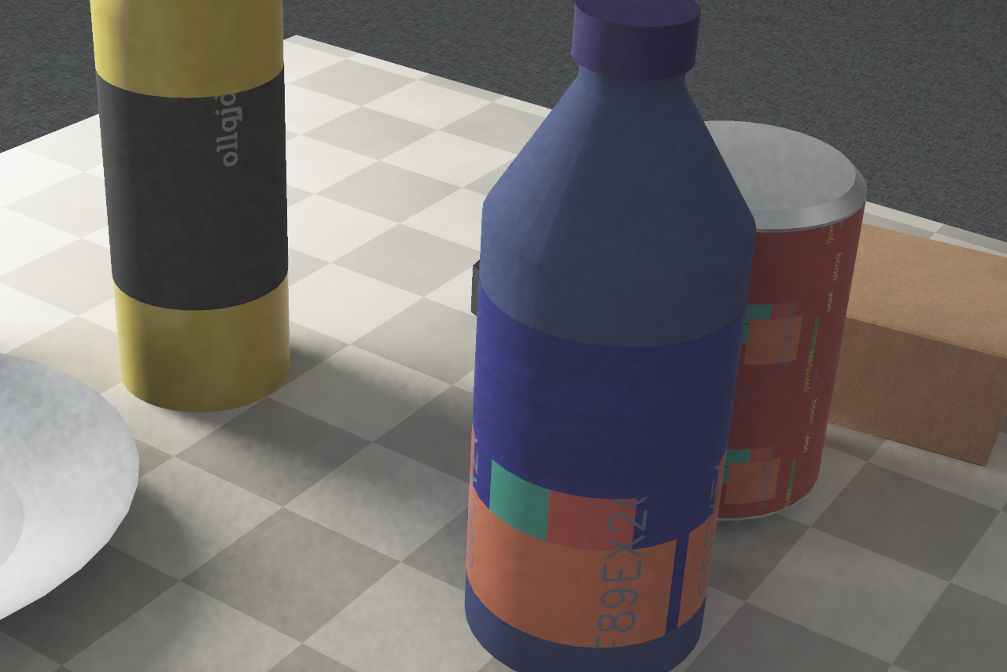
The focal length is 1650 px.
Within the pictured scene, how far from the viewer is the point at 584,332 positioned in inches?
15.69

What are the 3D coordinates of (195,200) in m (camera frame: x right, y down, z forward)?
(-0.098, -0.043, 0.526)

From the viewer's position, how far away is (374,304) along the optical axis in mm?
637

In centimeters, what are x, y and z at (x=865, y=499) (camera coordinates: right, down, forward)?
(11.8, 5.3, 53.9)

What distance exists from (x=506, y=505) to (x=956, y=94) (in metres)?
2.601

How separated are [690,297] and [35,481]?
0.756 feet

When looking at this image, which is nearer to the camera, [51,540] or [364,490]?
[51,540]

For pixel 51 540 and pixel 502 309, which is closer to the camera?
pixel 502 309

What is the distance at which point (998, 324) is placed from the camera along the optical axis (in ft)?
1.821

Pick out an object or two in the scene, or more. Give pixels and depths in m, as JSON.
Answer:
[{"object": "bottle", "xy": [606, 360], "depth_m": 0.401}]

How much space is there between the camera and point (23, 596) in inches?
17.53

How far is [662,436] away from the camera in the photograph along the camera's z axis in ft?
1.361

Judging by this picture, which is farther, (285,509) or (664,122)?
(285,509)

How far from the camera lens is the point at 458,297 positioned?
2.118 feet

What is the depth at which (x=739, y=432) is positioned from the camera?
1.646ft

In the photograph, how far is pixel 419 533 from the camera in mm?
511

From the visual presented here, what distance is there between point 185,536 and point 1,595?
0.065 meters

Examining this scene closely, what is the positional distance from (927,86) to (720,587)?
8.361 ft
